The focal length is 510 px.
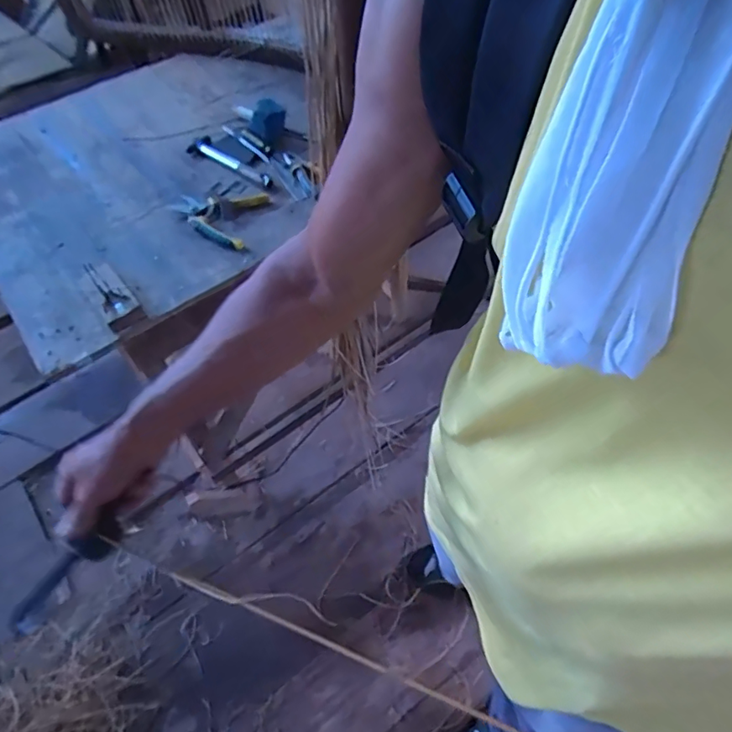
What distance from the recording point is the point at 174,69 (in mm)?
1122

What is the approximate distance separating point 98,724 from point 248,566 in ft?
1.355

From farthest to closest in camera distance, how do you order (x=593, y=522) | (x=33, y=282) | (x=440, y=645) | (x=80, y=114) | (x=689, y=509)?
(x=440, y=645)
(x=80, y=114)
(x=33, y=282)
(x=593, y=522)
(x=689, y=509)

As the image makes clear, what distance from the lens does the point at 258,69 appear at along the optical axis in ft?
3.694

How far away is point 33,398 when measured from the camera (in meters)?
1.459

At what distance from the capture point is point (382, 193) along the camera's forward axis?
0.287m

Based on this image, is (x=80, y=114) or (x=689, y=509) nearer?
(x=689, y=509)

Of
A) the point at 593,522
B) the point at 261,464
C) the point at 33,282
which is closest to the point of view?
the point at 593,522

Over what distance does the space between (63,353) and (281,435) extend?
588 mm

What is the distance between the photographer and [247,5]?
4.389ft

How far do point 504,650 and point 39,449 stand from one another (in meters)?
1.346

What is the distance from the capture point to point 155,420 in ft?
1.552

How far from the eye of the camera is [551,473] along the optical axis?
293 mm

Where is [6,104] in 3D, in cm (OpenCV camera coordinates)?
(-125.8, -91.4, 179.6)

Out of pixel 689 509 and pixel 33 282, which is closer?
pixel 689 509

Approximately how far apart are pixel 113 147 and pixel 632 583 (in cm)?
112.9

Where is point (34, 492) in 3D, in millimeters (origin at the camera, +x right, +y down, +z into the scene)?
(-863, 329, 1339)

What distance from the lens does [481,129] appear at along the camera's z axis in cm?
20.9

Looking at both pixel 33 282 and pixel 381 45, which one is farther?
pixel 33 282

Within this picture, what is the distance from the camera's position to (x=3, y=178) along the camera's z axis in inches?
39.50

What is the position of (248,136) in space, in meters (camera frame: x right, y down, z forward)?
(-0.227, -0.441, 0.987)

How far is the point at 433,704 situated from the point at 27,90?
2.278m

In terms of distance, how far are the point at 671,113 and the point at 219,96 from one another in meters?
1.165
